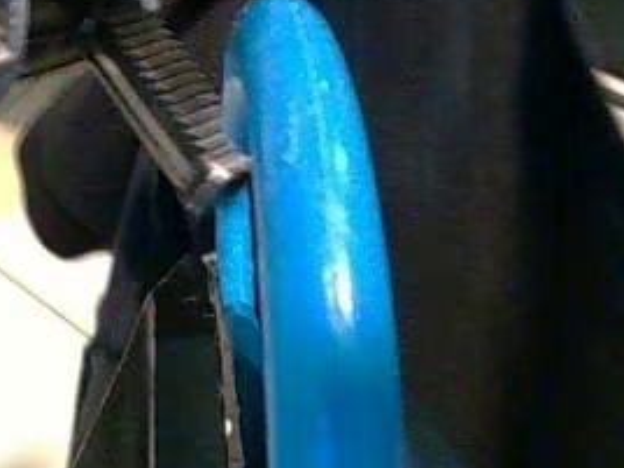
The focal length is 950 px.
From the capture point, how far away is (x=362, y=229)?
6.6cm

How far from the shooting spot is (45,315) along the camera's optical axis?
93.8 cm

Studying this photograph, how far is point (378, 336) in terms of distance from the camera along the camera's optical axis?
2.51 inches

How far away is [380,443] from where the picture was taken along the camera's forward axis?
0.206ft

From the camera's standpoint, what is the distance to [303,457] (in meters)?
0.062

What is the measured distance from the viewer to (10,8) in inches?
5.10

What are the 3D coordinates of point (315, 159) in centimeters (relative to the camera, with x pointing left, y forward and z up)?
(0.0, 6.9, 0.5)

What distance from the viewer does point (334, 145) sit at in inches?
2.74

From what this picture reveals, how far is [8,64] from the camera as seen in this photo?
0.133 meters

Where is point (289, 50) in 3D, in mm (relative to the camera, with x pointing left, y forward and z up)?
(2, 76, 15)

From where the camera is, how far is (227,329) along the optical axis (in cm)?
8.7

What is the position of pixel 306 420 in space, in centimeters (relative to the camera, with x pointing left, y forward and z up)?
(0.1, 6.2, -1.2)
